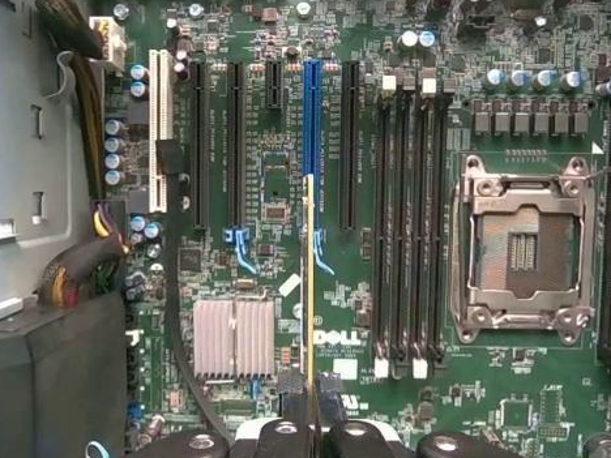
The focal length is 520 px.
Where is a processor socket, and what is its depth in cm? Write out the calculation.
Location: (521, 252)
Endpoints: (521, 328), (523, 176)
Size in the image = √((523 - 521)² + (328 - 176)²) = 152 px
Physical size ≈ 8.4 cm
Distance = focal length × physical size / size in the image = 520 × 8.4 / 152 = 28.7 cm
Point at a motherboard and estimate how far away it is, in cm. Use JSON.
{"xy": [512, 412], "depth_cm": 28.9}
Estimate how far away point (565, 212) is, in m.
0.276
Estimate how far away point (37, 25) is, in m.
0.229
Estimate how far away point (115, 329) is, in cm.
25.8
